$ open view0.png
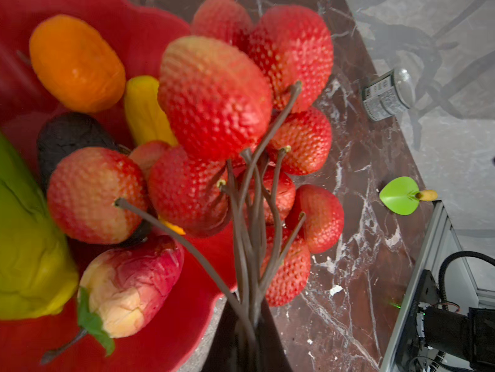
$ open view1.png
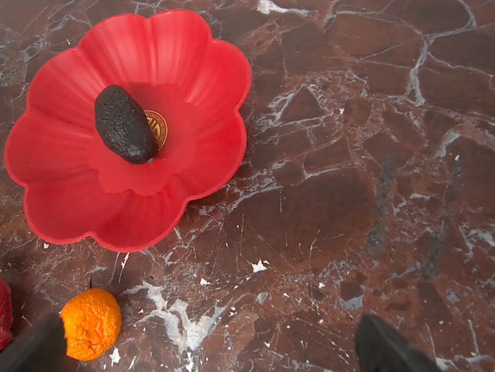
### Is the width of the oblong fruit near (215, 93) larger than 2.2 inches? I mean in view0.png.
No.

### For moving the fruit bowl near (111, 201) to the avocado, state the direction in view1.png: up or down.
Up.

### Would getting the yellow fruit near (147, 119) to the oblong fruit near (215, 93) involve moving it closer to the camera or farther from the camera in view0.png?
Closer.

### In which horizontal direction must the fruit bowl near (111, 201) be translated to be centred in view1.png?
Right.

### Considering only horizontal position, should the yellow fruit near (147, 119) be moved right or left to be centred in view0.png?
Right.

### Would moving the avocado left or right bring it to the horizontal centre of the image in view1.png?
Right.

